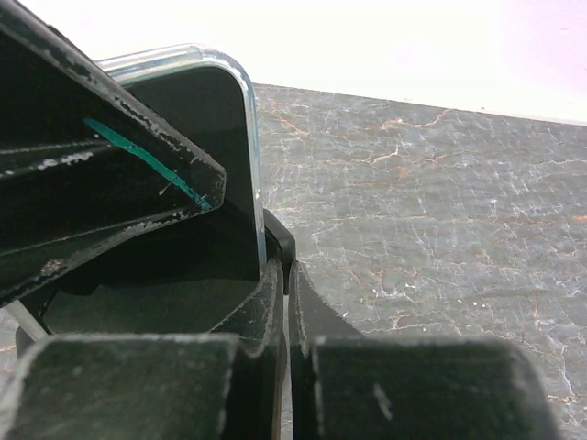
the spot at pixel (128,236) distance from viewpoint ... 9 cm
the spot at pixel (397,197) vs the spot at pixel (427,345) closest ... the spot at pixel (427,345)
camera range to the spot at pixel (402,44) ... 47 cm
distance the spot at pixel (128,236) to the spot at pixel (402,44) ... 49 cm
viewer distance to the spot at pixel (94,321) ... 13 cm
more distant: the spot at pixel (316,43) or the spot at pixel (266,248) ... the spot at pixel (316,43)
